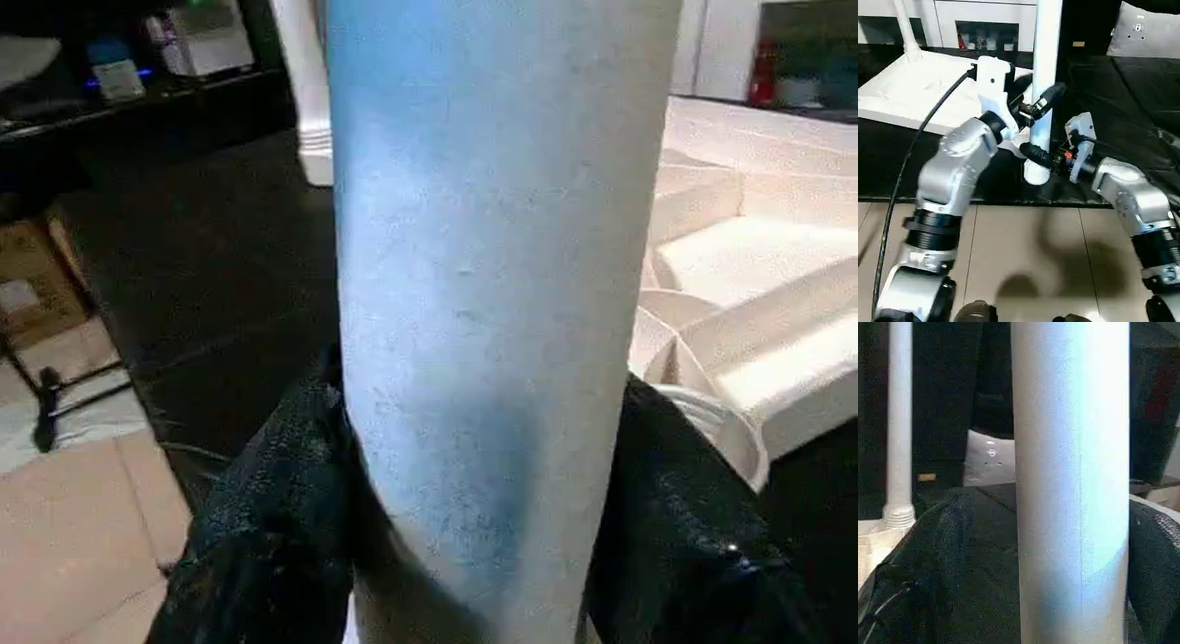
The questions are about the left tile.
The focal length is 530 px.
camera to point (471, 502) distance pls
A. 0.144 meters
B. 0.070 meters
B
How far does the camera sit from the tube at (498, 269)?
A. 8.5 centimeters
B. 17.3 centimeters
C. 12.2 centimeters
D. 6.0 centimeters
D
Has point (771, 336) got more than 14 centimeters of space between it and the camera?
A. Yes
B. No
A
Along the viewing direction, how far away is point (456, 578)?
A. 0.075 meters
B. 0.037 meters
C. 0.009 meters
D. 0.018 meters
A
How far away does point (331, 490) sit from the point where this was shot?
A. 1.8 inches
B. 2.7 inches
B
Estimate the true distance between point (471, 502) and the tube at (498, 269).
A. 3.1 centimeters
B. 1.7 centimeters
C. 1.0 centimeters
A
